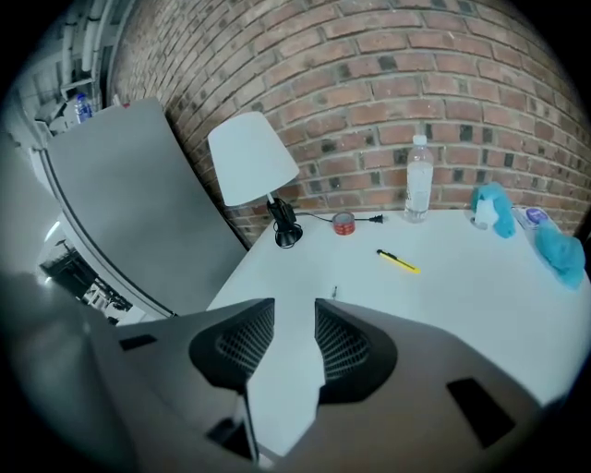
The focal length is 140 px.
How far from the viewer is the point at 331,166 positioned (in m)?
0.383

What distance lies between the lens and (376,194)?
38.1 centimetres

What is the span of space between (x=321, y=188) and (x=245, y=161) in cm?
26.6

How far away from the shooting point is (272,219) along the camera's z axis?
25.30 inches

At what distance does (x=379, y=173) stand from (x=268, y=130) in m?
0.311

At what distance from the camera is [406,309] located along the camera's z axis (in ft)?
0.611

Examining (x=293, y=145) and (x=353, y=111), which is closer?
(x=353, y=111)

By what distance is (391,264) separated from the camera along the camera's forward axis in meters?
0.262

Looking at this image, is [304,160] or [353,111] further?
[304,160]

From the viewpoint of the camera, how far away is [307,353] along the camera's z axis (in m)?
0.198

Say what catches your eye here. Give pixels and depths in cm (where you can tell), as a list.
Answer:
- red tape roll (344, 222): 36.9 cm
- yellow utility knife (398, 261): 25.3 cm
- clear water bottle (417, 180)

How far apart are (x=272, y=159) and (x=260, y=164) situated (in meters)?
0.028

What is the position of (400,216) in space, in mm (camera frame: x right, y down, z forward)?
(317, -43, 357)

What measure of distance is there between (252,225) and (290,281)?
48.5 centimetres

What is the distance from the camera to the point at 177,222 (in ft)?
1.569

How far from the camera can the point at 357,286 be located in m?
0.261

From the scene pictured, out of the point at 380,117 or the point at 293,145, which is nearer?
the point at 380,117

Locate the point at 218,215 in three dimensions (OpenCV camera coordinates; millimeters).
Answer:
(-384, -77, 654)
